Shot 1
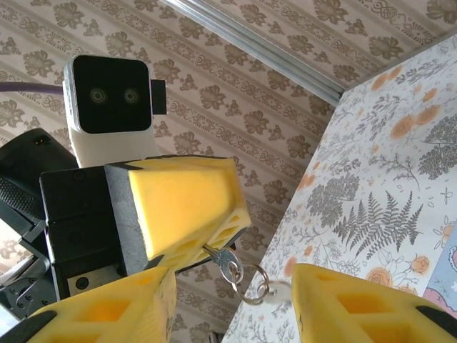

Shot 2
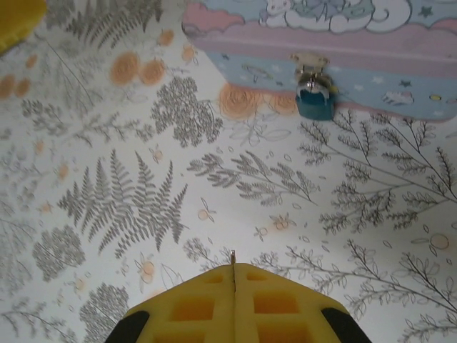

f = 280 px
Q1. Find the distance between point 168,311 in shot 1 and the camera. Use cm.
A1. 8.5

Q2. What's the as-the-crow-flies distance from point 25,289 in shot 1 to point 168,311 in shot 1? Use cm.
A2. 20.5

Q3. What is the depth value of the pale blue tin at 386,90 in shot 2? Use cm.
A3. 16.0

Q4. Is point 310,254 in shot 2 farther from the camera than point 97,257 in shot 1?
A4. yes

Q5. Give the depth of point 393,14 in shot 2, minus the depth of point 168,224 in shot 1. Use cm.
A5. 3.0

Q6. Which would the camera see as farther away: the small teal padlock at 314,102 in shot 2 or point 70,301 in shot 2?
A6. point 70,301 in shot 2

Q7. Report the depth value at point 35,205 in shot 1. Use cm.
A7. 19.0

